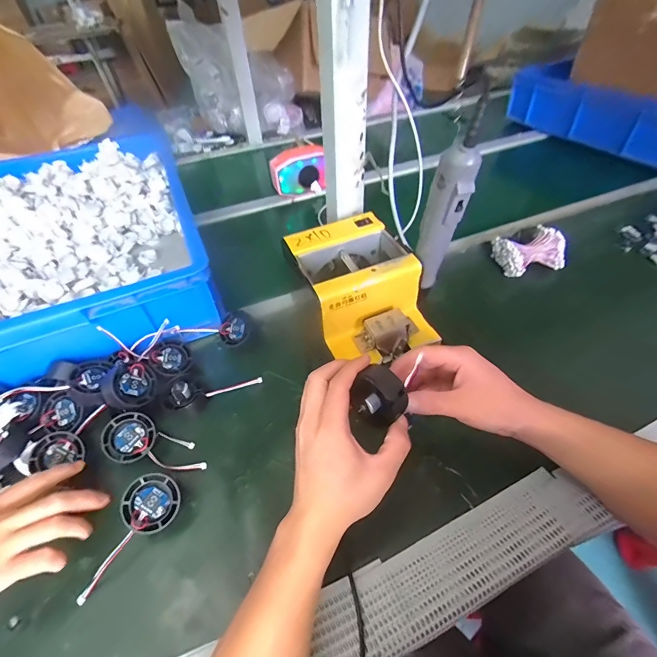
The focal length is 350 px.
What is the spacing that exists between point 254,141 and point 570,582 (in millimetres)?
1165

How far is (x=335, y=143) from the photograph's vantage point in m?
0.411

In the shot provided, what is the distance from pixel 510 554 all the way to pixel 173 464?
1.153ft

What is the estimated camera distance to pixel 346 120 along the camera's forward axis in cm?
39.5

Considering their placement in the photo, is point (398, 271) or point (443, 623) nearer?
point (443, 623)

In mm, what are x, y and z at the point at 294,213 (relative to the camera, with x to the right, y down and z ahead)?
(-80, -274, 843)

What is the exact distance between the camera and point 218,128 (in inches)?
42.30

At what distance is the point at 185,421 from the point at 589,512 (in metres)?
0.442

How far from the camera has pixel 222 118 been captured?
41.77 inches

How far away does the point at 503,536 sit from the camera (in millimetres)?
332

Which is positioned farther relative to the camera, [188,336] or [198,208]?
[198,208]

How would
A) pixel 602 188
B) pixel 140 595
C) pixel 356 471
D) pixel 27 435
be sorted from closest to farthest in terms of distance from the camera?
1. pixel 356 471
2. pixel 140 595
3. pixel 27 435
4. pixel 602 188

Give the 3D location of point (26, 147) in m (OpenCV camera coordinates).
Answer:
(-0.918, -0.549, 1.076)

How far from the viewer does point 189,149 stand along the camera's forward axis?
102.2cm

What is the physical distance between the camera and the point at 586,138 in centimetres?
105.7

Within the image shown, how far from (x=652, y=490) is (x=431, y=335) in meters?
0.236

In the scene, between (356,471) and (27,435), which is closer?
(356,471)

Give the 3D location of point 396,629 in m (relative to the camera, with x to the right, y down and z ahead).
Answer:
(0.056, 0.248, 0.291)

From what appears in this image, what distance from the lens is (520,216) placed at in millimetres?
1309

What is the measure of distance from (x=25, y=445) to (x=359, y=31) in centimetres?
57.5

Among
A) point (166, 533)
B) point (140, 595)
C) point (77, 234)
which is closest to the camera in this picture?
point (140, 595)

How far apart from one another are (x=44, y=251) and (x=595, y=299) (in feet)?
3.297

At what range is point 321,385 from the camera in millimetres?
307
